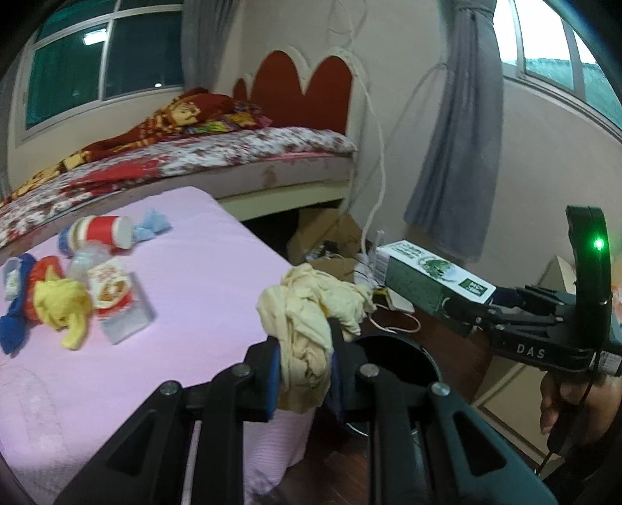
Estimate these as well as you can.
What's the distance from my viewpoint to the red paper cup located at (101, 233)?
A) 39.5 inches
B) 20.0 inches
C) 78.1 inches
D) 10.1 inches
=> D
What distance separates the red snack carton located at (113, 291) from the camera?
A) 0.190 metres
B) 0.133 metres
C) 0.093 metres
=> A
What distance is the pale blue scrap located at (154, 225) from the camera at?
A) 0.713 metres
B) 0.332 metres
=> B
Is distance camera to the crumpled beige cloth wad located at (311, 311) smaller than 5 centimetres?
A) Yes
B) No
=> B
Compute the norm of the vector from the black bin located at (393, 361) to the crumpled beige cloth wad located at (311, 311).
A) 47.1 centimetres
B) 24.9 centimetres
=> A
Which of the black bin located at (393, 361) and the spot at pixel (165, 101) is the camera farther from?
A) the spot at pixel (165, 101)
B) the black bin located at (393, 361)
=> A
